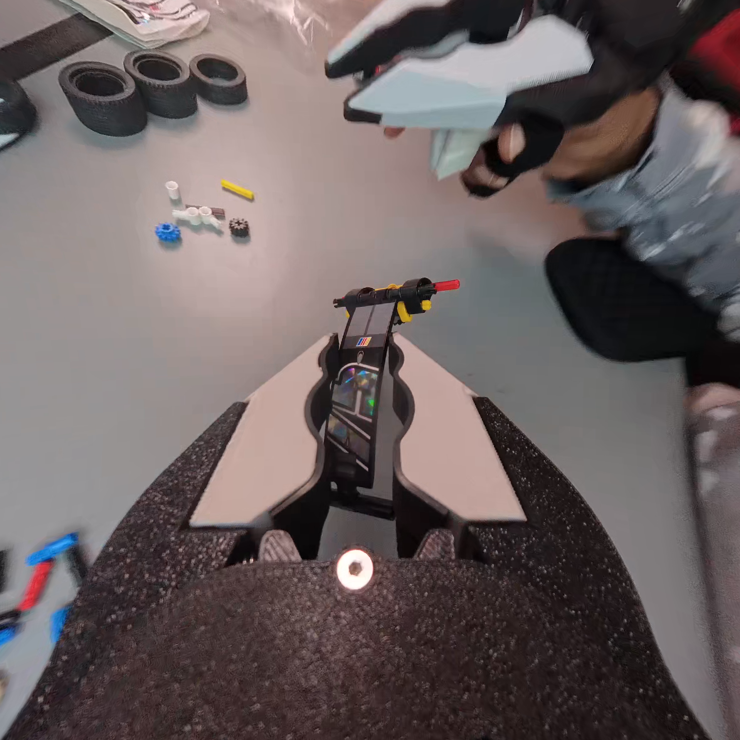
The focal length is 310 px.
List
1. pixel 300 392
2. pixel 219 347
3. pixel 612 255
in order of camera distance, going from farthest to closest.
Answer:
pixel 612 255 → pixel 219 347 → pixel 300 392

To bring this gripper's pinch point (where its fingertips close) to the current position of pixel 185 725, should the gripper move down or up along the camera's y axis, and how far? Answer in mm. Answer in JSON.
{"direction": "down", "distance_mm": 57}

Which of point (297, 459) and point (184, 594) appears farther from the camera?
point (297, 459)

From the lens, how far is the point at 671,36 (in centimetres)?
13.0

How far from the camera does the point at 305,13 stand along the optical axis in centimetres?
30.2

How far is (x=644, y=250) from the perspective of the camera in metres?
0.287

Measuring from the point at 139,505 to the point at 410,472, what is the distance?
0.204 ft

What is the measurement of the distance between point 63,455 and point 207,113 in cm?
27.2

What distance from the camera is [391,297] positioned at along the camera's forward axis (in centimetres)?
15.1

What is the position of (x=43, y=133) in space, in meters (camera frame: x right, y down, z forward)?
(-0.217, -0.157, 0.206)

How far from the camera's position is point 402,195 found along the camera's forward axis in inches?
10.93

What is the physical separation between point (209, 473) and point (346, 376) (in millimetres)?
64

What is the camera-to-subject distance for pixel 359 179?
27.1 centimetres

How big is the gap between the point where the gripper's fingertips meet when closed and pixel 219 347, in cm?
9.4

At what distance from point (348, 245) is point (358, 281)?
0.034m

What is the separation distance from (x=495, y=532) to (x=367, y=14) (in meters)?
0.553

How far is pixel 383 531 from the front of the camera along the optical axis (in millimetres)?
169

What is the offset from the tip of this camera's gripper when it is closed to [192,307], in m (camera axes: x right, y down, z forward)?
(-0.108, -0.023, 0.036)

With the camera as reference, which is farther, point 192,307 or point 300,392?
point 192,307

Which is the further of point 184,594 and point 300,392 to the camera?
point 300,392

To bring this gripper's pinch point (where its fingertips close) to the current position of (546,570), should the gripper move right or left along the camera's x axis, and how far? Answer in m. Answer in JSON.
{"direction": "right", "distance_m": 0.031}

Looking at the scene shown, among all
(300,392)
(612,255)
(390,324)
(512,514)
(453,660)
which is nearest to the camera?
(453,660)

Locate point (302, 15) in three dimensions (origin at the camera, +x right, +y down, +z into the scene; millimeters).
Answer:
(-65, -343, 301)

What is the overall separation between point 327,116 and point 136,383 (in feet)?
0.947

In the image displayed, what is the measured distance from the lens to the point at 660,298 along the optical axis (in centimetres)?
29.0

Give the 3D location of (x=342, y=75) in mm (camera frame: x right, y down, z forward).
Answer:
(-12, -127, 134)

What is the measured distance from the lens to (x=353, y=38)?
12.5cm
